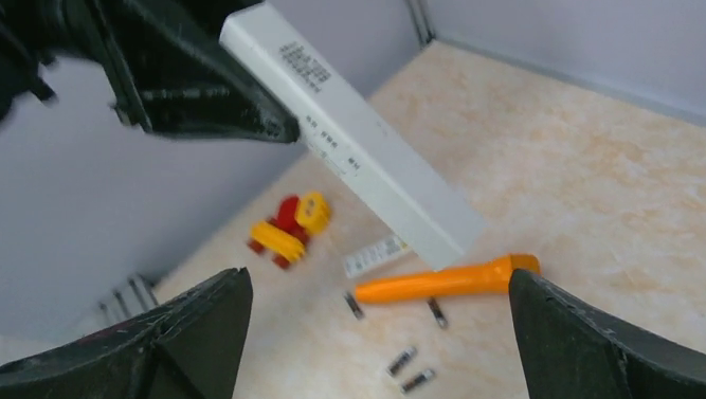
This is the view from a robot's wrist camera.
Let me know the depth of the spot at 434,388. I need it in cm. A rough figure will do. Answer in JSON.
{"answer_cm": 51}
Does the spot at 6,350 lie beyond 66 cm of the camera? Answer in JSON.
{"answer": false}
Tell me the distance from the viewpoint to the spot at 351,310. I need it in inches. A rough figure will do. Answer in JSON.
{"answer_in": 24}
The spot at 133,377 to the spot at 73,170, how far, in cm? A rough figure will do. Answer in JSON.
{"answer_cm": 72}
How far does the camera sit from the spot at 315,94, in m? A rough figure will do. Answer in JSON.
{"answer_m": 0.21}
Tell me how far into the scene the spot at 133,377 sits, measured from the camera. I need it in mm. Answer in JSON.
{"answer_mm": 82}
